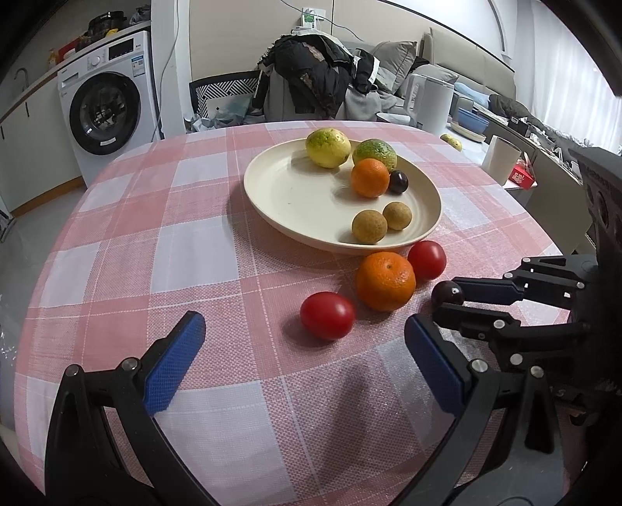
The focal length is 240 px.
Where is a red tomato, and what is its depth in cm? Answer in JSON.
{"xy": [327, 315], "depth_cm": 12.6}
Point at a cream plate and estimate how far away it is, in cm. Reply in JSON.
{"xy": [311, 202], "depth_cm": 23.0}
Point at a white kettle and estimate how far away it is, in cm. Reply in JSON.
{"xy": [428, 97], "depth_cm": 65.5}
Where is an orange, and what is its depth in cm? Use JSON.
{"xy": [385, 276], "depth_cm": 13.9}
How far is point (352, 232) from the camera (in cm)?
18.8
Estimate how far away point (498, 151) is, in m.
0.468
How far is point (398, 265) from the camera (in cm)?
14.4
